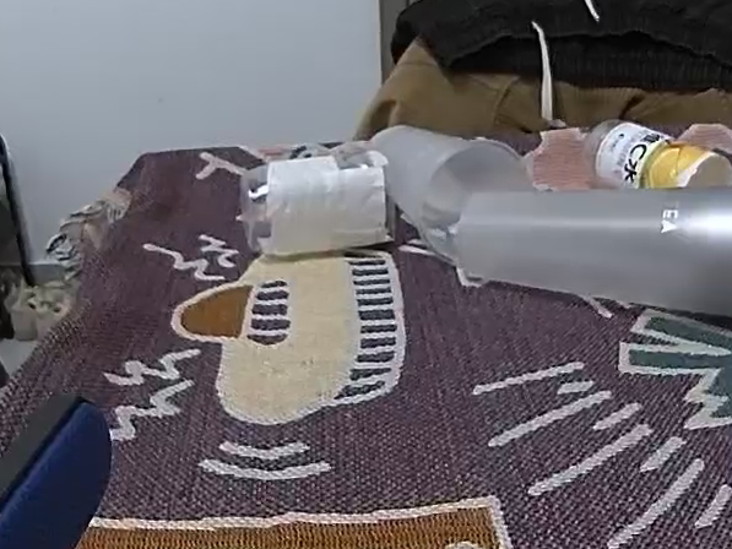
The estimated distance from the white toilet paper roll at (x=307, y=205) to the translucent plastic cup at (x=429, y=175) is 0.087m.
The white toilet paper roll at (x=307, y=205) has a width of 0.088m.
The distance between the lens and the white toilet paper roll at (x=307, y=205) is 0.517m.
